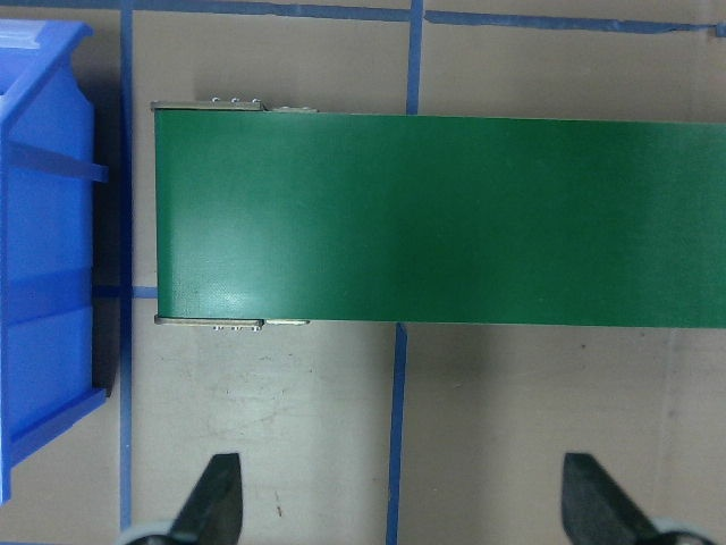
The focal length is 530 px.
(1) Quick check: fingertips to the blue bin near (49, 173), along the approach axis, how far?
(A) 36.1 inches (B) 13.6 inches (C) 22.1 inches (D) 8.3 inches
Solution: D
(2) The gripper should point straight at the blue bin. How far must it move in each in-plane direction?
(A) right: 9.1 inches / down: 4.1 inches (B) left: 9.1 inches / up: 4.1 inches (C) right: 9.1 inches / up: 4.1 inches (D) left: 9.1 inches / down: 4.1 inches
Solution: B
